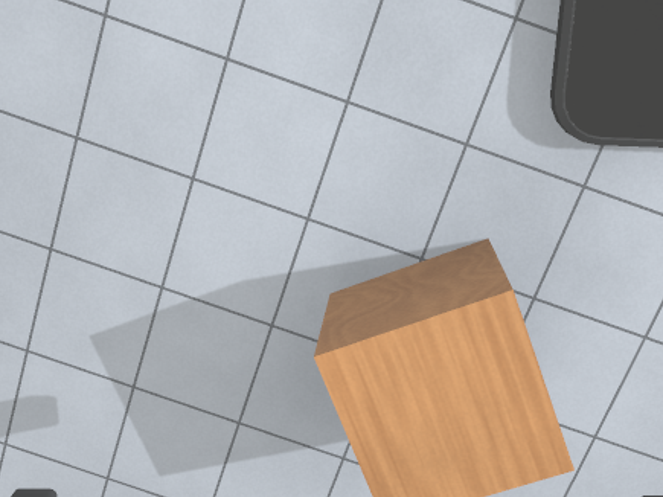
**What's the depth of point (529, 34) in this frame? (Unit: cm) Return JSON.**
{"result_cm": 17.7}

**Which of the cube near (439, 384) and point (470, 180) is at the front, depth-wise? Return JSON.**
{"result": "cube near (439, 384)"}

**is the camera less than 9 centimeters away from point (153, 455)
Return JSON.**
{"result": false}

